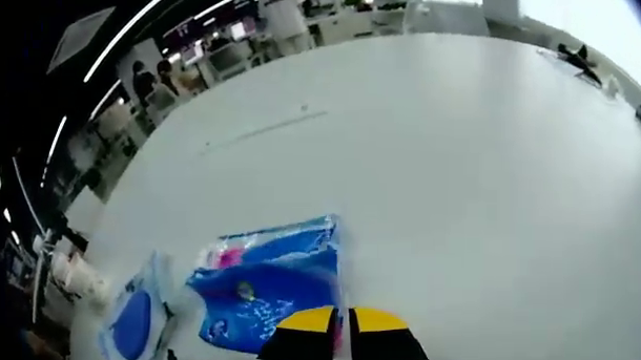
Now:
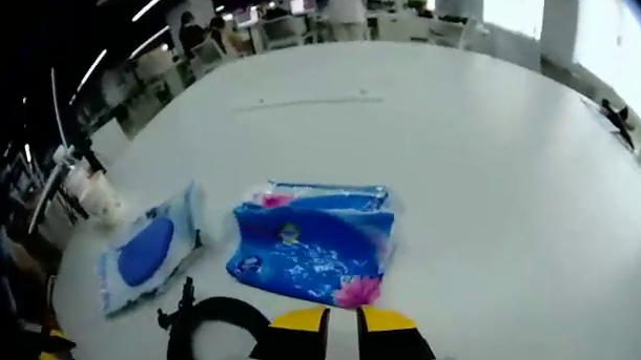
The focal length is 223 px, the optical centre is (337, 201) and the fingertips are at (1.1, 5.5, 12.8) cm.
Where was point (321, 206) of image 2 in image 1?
[268, 255]
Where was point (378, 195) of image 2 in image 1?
[328, 226]
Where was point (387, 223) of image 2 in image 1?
[332, 260]
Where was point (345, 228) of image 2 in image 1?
[293, 274]
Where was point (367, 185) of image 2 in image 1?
[314, 218]
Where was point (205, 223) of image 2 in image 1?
[175, 289]
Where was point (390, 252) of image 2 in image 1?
[343, 286]
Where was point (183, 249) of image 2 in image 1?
[160, 321]
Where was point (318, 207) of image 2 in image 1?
[266, 257]
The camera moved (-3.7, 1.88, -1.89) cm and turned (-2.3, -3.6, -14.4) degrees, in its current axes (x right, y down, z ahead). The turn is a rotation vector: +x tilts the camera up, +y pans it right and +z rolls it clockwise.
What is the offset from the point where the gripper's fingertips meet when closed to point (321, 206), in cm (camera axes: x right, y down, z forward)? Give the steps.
In image 1: (268, 255)
Lens distortion: small
With the camera's turn undone = (268, 255) rotated by (2.3, 3.6, 14.4) degrees = (274, 228)
Disparity in x = 274 - 321 = -47 px
Pixels from centre = 274 - 337 = -63 px
Depth = (focal length * move right - pixels from centre * move ahead) / disparity = (223 * (-3.7) - (-63) * (-1.89)) / (-47) = (-825.1 - 119.07) / (-47) = -944.17 / (-47) = 20.1 cm
Right of the camera = (x - centre x) * depth / focal length = (321 - 337) * 20.1 / 223 = -1.4 cm
Down from the camera = (y - centre y) * depth / focal length = (206 - 201) * 20.1 / 223 = 0.5 cm
From the fingertips = (right, down, depth) - fingertips = (-1.4, 0.5, 20.1) - (1.1, 5.5, 12.8) = (-2.5, -5.0, 7.3) cm
Between the fingers? no
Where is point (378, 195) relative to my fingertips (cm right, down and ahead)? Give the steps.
In image 1: (328, 226)
Lens distortion: small
With the camera's turn undone = (328, 226) rotated by (2.3, 3.6, 14.4) degrees = (337, 216)
Disparity in x = 337 - 378 = -41 px
Pixels from centre = 337 - 337 = 0 px
Depth = (focal length * move right - pixels from centre * move ahead) / disparity = (223 * (-3.7) - 0 * (-1.89)) / (-41) = (-825.1 - 0) / (-41) = -825.1 / (-41) = 20.1 cm
Right of the camera = (x - centre x) * depth / focal length = (378 - 337) * 20.1 / 223 = 3.7 cm
Down from the camera = (y - centre y) * depth / focal length = (195 - 201) * 20.1 / 223 = -0.5 cm
From the fingertips = (right, down, depth) - fingertips = (3.7, -0.5, 20.1) - (1.1, 5.5, 12.8) = (2.6, -6.0, 7.3) cm
Between the fingers? no
